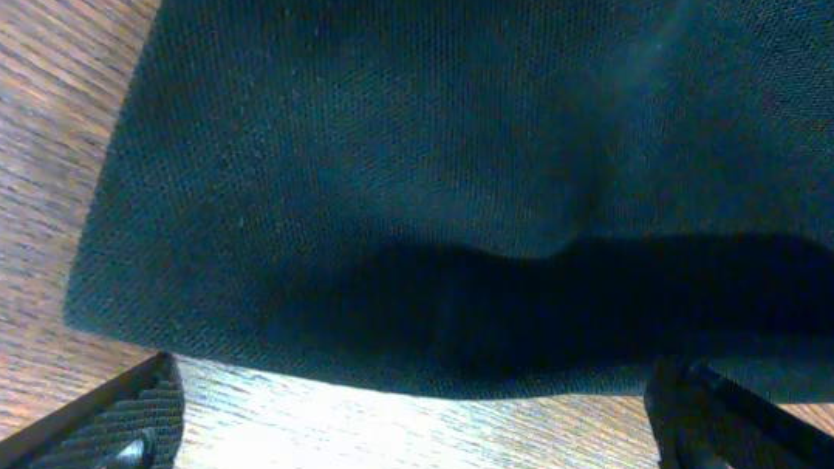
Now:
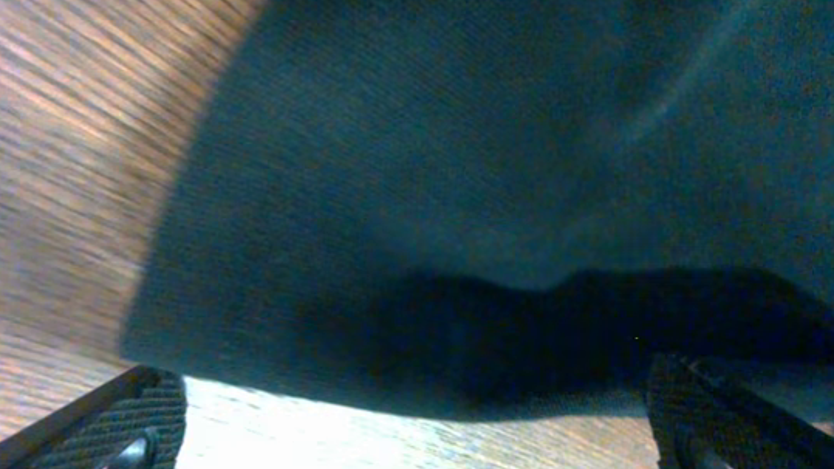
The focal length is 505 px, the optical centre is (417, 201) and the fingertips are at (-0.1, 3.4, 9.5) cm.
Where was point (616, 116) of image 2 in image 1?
[603, 58]
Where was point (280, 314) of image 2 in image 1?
[241, 282]
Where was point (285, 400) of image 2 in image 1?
[251, 374]
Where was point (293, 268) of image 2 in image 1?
[254, 233]
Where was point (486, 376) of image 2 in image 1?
[477, 351]
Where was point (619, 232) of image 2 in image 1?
[622, 192]
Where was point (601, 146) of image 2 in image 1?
[591, 95]
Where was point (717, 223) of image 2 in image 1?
[732, 180]
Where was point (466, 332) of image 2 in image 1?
[456, 303]
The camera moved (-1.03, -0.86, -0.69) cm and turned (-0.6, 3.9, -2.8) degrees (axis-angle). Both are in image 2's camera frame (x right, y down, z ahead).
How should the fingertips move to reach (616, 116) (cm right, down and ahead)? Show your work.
Match in image 1: (603, 58)
Lens distortion: small
Corrected for the turn = (603, 58) rotated by (0.6, -3.9, 2.8) degrees = (572, 64)
Shift in y = 64 - 116 = -52 px
Pixels from centre = 64 - 201 = -137 px
Depth = (focal length × move down - pixels from centre × move ahead) / shift = (505 × (-0.86) - (-137) × (-0.69)) / (-52) = (-434.3 - 94.53) / (-52) = -528.83 / (-52) = 10.2 cm
Right of the camera = (x - centre x) × depth / focal length = (616 - 417) × 10.2 / 505 = 4.0 cm
Down from the camera = (y - centre y) × depth / focal length = (116 - 201) × 10.2 / 505 = -1.7 cm
Offset = (right, down, depth) - fingertips = (4.0, -1.7, 10.2) - (-0.1, 3.4, 9.5) = (4.1, -5.1, 0.7) cm
Between the fingers? no
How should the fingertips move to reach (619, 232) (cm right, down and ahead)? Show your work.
Match in image 1: (622, 192)
Lens distortion: small
Corrected for the turn = (622, 192) rotated by (0.6, -3.9, 2.8) degrees = (583, 196)
Shift in x = 583 - 619 = -36 px
Pixels from centre = 583 - 417 = 166 px
Depth = (focal length × move right - pixels from centre × move ahead) / shift = (505 × (-1.03) - 166 × (-0.69)) / (-36) = (-520.15 - (-114.54)) / (-36) = -405.61 / (-36) = 11.3 cm
Right of the camera = (x - centre x) × depth / focal length = (619 - 417) × 11.3 / 505 = 4.5 cm
Down from the camera = (y - centre y) × depth / focal length = (232 - 201) × 11.3 / 505 = 0.7 cm
Offset = (right, down, depth) - fingertips = (4.5, 0.7, 11.3) - (-0.1, 3.4, 9.5) = (4.6, -2.7, 1.8) cm
Between the fingers? no
